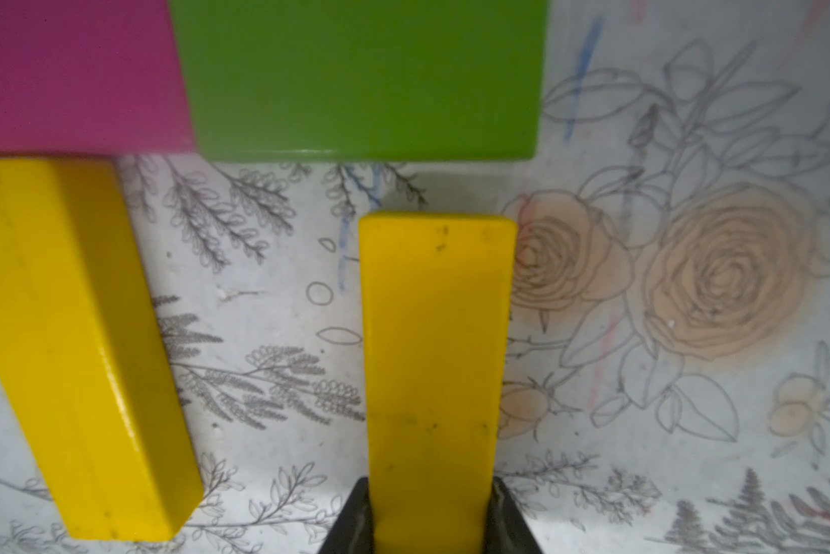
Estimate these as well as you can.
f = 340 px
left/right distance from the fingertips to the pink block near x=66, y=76 Best guess: 6.3 cm left.
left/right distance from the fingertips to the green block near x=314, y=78 Best guess: 2.0 cm left.
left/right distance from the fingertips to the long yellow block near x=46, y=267 Best guess: 8.0 cm left.
